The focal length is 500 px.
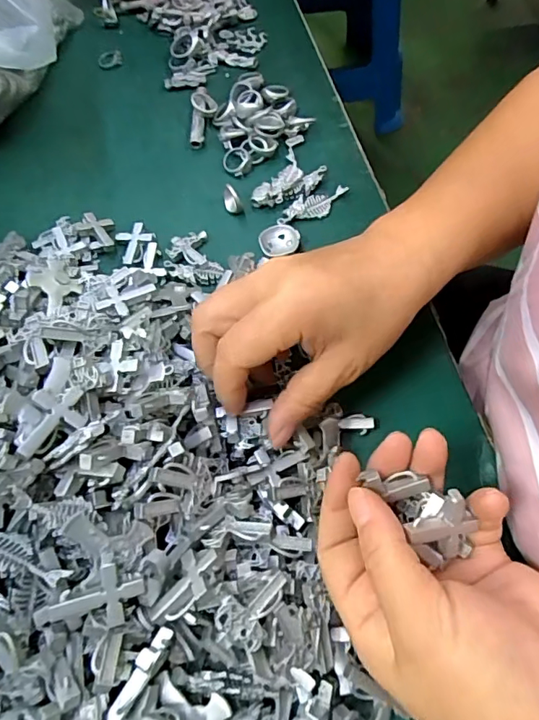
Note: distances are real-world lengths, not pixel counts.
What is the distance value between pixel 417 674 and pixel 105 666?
11.8cm

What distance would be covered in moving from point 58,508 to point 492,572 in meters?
0.182

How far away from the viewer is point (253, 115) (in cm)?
37.4

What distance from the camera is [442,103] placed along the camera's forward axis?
136.8cm

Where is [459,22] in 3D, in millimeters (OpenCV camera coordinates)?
(569, -1015, 1361)

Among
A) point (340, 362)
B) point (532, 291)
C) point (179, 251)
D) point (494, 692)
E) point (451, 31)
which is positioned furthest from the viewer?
point (451, 31)

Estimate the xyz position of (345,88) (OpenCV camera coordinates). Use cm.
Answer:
(18.0, -65.2, 113.0)

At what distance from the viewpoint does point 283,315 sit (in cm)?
22.6

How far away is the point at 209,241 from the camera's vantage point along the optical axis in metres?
0.355

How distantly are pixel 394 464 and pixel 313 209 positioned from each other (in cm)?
20.4

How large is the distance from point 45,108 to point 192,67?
13.1 centimetres

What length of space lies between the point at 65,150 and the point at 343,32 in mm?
1263

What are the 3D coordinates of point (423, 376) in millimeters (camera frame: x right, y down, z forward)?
(96, 10, 306)

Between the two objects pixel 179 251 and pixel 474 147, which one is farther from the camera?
pixel 179 251

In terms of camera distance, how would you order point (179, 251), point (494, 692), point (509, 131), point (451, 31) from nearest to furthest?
point (494, 692)
point (509, 131)
point (179, 251)
point (451, 31)

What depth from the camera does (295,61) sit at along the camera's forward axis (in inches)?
16.70

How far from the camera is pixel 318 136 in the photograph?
1.267 feet

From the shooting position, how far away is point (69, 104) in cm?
43.2

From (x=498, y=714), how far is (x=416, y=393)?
6.66 inches

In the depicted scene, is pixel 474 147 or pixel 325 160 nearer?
pixel 474 147

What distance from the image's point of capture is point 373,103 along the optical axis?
1190mm

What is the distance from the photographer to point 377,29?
1.066 metres

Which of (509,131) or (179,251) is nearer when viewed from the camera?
(509,131)
